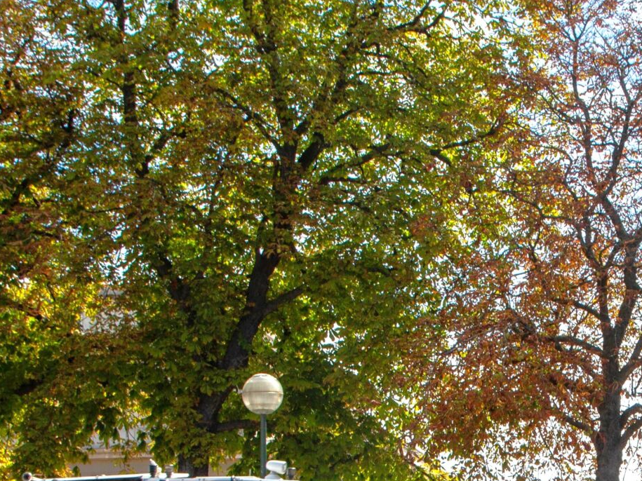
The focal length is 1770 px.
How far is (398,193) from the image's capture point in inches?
1153

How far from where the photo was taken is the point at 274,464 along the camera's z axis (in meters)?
19.3

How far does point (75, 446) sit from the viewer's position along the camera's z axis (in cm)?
2921

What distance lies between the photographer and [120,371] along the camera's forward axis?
2850 centimetres

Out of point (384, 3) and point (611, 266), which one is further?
point (384, 3)

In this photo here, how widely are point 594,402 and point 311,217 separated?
6.09m

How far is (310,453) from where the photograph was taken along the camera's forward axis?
2876cm

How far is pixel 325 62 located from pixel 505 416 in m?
7.40

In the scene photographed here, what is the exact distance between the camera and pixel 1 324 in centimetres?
2998

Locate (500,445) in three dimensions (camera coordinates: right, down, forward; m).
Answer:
(2.69, 3.07, 26.39)

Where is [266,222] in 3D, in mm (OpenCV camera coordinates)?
(-875, -286, 28884)

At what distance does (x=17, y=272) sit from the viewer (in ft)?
95.5

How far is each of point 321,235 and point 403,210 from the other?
1.43 metres

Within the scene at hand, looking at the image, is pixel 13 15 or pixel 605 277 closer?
pixel 605 277

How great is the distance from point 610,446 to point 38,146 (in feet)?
35.7

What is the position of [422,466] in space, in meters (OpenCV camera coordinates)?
(1.78, 3.98, 30.98)

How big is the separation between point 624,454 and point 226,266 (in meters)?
7.45

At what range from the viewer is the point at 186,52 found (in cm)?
2932

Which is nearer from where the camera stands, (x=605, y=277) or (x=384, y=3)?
(x=605, y=277)

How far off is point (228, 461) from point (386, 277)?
16.9 ft

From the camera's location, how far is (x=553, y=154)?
86.0 feet
